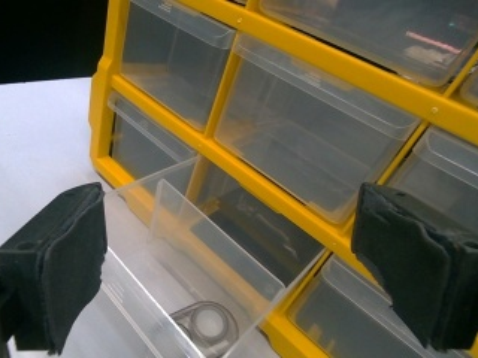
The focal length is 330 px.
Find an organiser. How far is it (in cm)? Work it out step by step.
Location: (315, 133)
Opposite edges: (228, 96), (379, 172)
Apparent span = √((379 − 228)² + (172 − 96)²) = 169 px
Real span ≈ 11.0 cm
Distance = focal length × real span ÷ apparent span = 330 × 11.0 ÷ 169 = 21.5 cm
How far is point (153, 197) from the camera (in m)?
0.243
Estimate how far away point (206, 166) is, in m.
0.265
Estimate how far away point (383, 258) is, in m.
0.086
